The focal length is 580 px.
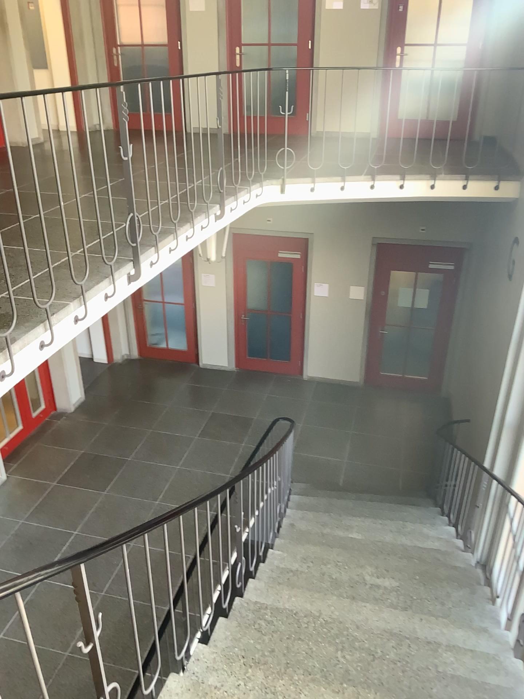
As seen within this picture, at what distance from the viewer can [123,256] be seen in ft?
10.8

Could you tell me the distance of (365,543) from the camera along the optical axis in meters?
4.89

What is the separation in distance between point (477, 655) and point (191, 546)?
1749 millimetres

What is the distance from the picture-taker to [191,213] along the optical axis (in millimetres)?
3980

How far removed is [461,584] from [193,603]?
91.0 inches

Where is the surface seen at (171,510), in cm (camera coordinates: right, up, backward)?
(-38, -69, -245)

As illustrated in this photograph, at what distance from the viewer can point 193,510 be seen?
264cm

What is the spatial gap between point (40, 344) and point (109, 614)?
1.17 m

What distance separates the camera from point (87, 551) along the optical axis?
1.79 meters

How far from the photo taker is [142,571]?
2160 millimetres

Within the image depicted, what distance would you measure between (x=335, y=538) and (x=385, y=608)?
4.40ft

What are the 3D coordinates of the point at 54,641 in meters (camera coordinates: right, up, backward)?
(-0.63, -0.88, -1.75)

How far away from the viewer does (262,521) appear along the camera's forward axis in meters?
4.60

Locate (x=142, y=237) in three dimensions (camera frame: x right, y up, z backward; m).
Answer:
(-0.72, 0.65, -3.46)

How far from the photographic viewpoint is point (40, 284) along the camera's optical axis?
2645 mm

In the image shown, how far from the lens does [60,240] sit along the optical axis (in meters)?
2.56
